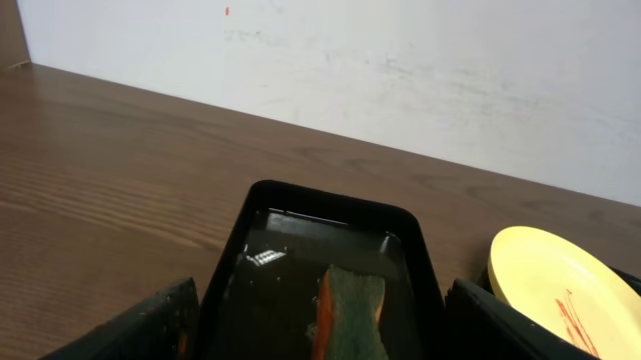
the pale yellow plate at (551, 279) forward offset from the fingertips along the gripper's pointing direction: 19.8 cm
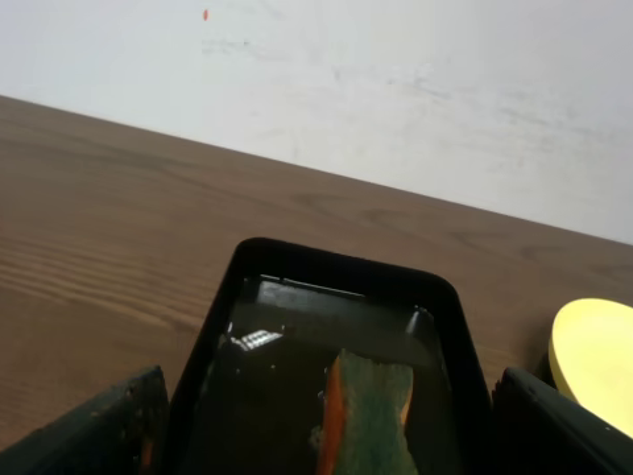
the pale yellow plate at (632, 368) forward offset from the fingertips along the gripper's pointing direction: 19.8 cm
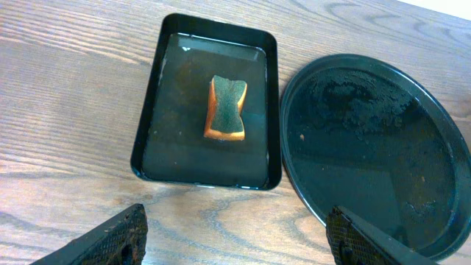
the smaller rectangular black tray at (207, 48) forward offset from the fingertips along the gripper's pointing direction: 35.7 cm
